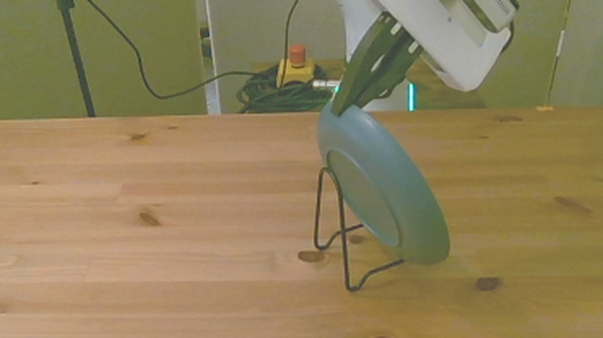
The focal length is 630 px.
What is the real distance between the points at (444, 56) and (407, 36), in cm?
4.3
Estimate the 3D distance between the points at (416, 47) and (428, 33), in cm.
1.7
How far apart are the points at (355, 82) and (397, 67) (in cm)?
4.4
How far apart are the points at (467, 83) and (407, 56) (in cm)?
7.4
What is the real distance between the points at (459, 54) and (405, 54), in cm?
5.6
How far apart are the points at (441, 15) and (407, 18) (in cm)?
3.6
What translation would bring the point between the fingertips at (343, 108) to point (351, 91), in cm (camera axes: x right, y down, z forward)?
0.6, -1.4, -1.4
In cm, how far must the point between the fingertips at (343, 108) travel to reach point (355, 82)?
2.8
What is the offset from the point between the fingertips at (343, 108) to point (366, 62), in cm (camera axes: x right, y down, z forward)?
1.9, -4.0, -1.5
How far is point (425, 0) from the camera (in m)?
0.574
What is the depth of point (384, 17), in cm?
58.4
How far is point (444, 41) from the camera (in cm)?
59.5
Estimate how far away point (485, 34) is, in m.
0.614
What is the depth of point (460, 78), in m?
0.618
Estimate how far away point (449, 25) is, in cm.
59.2
